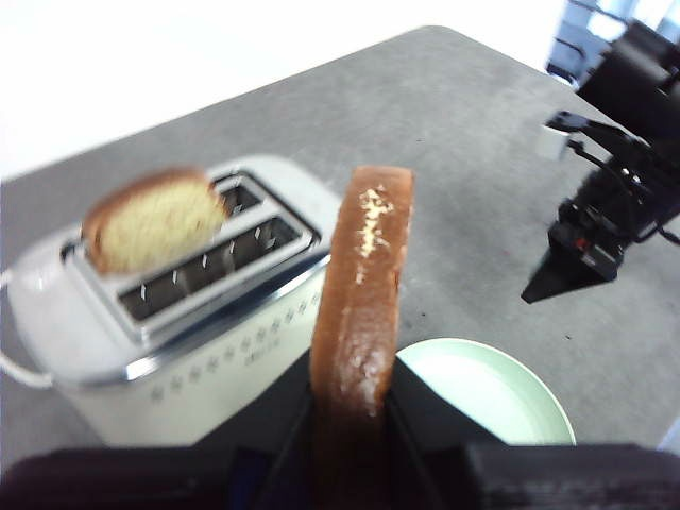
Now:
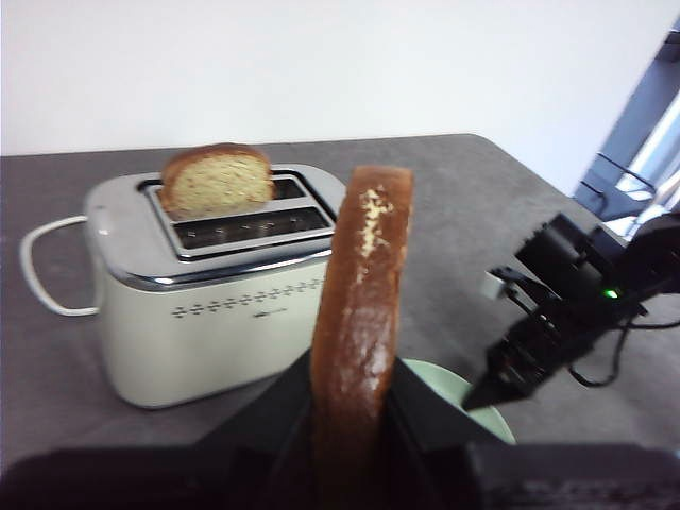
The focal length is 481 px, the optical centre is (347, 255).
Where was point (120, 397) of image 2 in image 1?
hidden
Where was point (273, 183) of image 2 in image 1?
[220, 197]
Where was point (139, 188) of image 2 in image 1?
[63, 256]
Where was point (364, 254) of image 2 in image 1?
moved
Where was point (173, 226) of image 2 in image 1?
[119, 299]
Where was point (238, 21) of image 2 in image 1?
out of view
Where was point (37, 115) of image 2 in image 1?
out of view
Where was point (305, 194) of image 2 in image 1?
[262, 199]
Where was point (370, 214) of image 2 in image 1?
moved
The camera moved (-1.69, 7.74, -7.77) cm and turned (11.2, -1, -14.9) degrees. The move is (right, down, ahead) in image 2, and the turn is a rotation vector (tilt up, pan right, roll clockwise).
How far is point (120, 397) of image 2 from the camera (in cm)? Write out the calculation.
Same point in image 1: hidden, so can't triangulate
Depth by eye ≈ 47.5 cm
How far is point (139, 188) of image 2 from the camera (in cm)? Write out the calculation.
Same point in image 1: (63, 256)
Lens distortion: small
Without the rotation = (63, 256) rotated by (-11.2, 1, 14.9) degrees = (70, 277)
Disparity in y = 277 - 188 = 89 px
Pixels from centre = 277 - 255 = 22 px
Depth = (focal length × move down - pixels from centre × move ahead) / disparity = (481 × 7.74 - 22 × (-7.77)) / 89 = (3722.94 - (-170.94)) / 89 = 3893.88 / 89 = 43.8 cm
